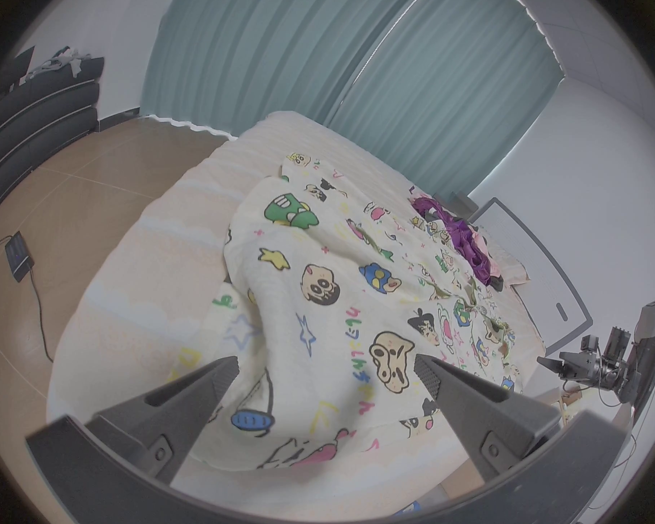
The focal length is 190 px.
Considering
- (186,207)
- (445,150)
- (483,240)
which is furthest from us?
(445,150)

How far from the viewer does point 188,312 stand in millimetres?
93

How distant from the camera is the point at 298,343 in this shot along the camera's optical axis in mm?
104

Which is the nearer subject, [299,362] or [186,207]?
[299,362]

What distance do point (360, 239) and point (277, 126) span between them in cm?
55.6

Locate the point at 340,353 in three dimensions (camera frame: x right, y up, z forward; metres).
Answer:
(0.009, -0.061, 0.117)

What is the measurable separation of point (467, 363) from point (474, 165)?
227.9cm

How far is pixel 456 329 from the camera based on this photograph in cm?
22.3

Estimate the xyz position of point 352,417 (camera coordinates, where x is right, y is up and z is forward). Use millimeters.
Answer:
(15, -91, 88)

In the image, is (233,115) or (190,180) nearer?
(190,180)

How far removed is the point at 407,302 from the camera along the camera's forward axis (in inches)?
7.73

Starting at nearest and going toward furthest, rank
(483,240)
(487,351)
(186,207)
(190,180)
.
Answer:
(186,207) < (190,180) < (487,351) < (483,240)

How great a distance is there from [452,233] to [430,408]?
0.510 m

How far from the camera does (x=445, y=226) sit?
515mm

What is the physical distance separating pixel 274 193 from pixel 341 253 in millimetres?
89

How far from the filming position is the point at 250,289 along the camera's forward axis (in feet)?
0.375

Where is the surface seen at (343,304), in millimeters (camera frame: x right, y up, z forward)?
(13, -34, 150)

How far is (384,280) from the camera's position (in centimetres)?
20.4

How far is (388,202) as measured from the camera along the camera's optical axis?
19.05 inches

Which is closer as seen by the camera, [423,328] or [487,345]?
[423,328]

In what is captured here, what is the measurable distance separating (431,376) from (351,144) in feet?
3.905

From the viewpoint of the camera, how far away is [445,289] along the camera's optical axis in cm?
29.4

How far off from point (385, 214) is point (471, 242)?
38.8cm
